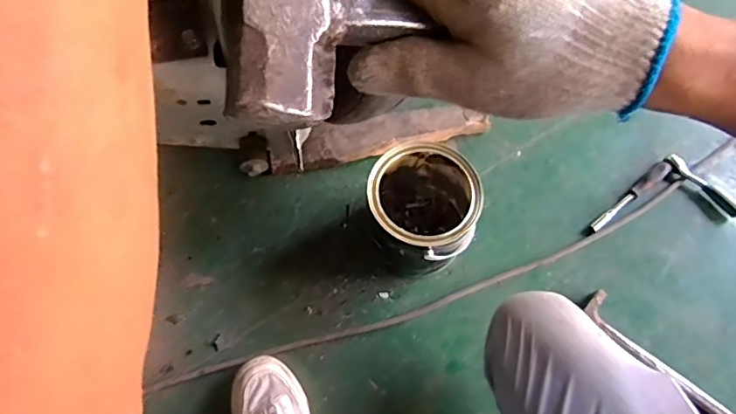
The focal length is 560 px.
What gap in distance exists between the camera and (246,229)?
91.9 cm

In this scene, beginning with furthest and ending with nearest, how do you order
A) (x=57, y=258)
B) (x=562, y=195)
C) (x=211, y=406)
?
(x=562, y=195)
(x=211, y=406)
(x=57, y=258)

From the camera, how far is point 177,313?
855mm

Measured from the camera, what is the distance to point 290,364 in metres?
0.839

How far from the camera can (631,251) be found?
92.3 centimetres

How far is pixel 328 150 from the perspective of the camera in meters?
0.943

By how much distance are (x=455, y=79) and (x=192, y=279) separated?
0.721 m

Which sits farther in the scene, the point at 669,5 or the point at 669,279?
the point at 669,279

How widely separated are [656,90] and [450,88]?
92 mm

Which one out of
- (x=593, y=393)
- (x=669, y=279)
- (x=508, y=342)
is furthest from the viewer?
(x=669, y=279)

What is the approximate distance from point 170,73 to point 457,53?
0.213 meters

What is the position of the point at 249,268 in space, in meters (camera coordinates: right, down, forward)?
(-0.189, 0.098, 0.889)

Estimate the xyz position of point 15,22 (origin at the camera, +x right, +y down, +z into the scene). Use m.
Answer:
(-0.059, -0.031, 0.094)

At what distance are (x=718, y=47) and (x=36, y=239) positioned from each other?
270 mm

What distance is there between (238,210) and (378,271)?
257mm

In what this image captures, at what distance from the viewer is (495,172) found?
96.1 centimetres

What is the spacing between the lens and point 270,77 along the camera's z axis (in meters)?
0.226

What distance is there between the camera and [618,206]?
0.943 meters

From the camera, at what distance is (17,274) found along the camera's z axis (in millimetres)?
92

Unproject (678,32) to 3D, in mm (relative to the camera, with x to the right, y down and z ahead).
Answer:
(136, -76, 243)

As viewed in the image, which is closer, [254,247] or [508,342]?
[508,342]

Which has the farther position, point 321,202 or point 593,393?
point 321,202

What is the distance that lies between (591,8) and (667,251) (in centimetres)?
81.6
